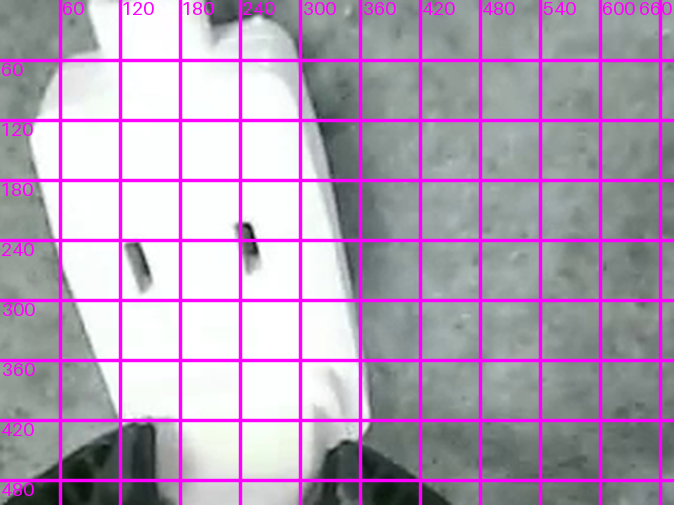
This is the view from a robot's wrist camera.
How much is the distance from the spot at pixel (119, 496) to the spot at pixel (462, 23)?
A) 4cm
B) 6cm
B
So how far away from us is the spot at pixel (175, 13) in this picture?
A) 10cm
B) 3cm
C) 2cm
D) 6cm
A
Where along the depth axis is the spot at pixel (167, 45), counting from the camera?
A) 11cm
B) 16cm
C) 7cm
A
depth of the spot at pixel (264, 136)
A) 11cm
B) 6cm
A
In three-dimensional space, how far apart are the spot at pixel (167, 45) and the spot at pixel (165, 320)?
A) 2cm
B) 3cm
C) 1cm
B
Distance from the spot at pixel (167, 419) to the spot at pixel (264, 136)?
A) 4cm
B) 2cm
A
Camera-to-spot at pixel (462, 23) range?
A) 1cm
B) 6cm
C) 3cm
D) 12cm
D
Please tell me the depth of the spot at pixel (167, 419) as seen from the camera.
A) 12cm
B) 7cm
A
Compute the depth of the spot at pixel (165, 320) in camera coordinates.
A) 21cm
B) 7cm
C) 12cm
C
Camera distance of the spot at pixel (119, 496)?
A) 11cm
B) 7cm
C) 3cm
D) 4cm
A
